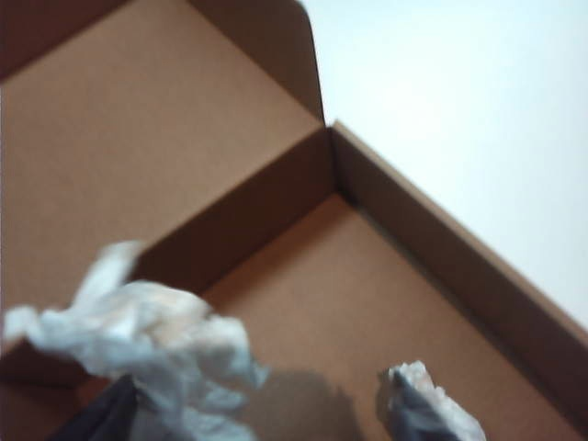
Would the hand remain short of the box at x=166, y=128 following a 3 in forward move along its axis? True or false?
True
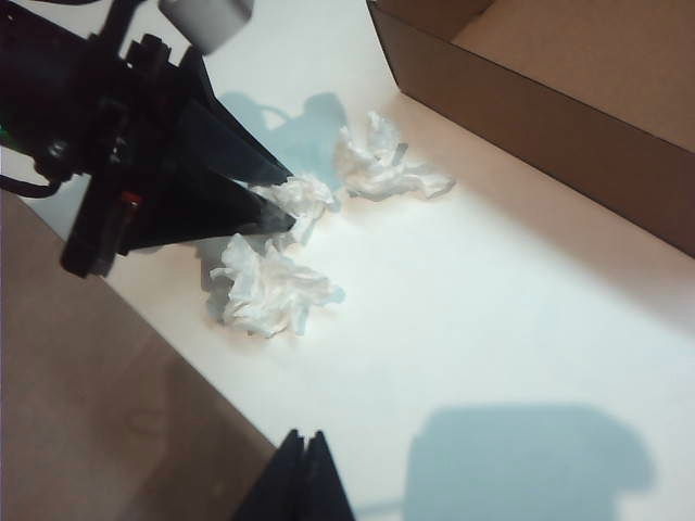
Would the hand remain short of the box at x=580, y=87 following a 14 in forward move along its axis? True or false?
False
